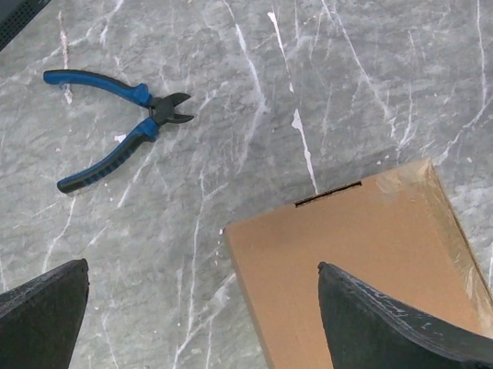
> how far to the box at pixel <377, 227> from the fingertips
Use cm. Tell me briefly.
The straight-line distance between the gripper tips and the box at pixel <377, 227> is 22.1 centimeters.
